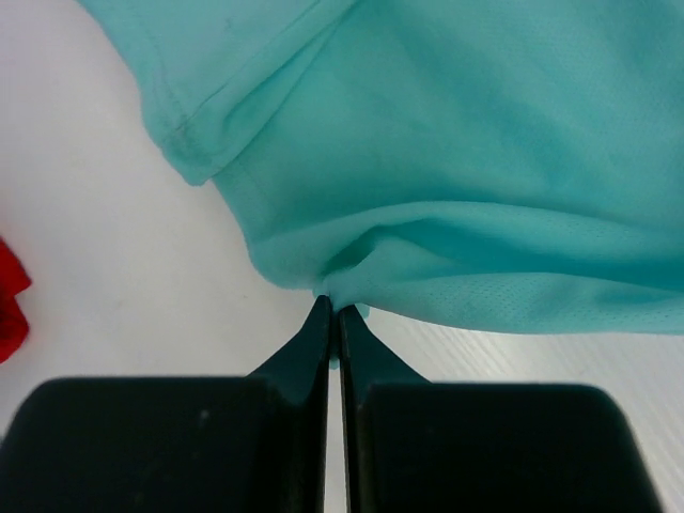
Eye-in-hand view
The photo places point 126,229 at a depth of 0.223 metres.
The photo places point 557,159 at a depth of 0.145 metres.
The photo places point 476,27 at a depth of 0.141 metres.
